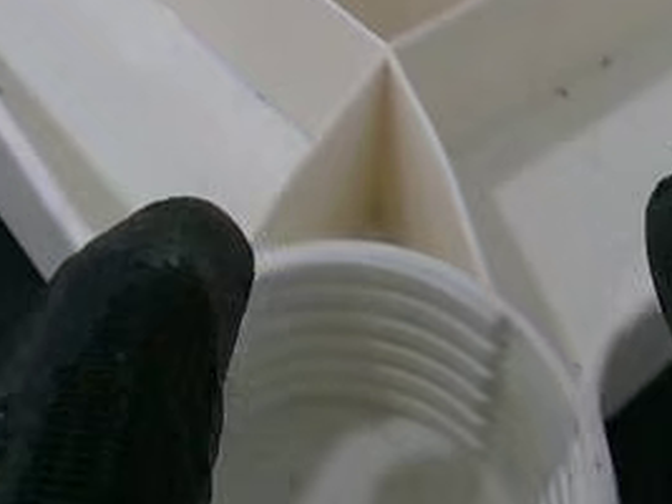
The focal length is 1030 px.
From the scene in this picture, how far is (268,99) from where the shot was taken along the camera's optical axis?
0.19m

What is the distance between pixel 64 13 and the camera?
8.31 inches

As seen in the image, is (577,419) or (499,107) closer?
(577,419)

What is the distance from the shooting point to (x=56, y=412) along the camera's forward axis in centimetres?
6.7

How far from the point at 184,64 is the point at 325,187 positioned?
60 millimetres

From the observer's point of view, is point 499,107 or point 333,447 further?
point 499,107

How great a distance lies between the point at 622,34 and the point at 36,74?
11.6 centimetres

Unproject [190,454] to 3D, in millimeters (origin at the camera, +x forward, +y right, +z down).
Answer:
(81, -11, 15)

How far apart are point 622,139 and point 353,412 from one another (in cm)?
7.7

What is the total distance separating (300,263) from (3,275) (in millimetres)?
72

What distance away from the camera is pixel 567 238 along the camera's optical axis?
0.564 feet

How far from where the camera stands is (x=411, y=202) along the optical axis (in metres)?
0.16

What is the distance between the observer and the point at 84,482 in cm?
6.5

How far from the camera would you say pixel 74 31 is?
8.15 inches

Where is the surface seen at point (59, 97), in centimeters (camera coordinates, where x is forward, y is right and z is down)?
(19.5, -5.2, -2.9)

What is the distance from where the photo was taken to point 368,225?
0.17m

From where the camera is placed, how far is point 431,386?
14.1 cm

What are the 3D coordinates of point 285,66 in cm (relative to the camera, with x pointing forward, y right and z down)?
(18.3, -0.9, -3.3)

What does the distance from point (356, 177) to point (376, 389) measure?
0.04 meters

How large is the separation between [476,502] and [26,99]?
11.3cm
